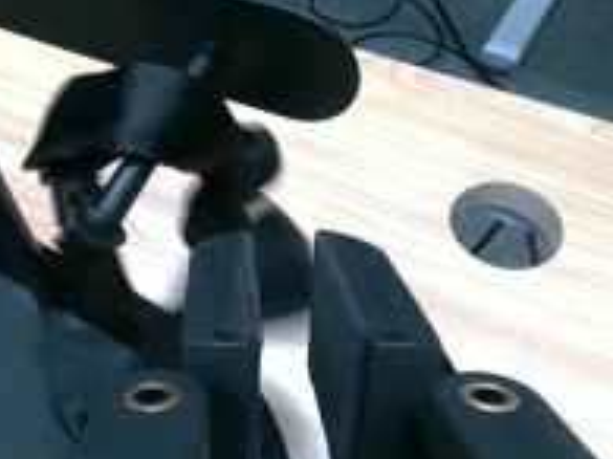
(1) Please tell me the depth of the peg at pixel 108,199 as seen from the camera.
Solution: 98 mm.
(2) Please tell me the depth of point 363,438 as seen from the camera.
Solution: 79 mm.
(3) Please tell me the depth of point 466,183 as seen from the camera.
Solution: 339 mm.
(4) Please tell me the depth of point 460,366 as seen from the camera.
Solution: 281 mm.
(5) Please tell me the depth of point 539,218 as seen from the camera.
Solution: 336 mm.
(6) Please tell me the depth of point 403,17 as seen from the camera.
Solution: 1461 mm.
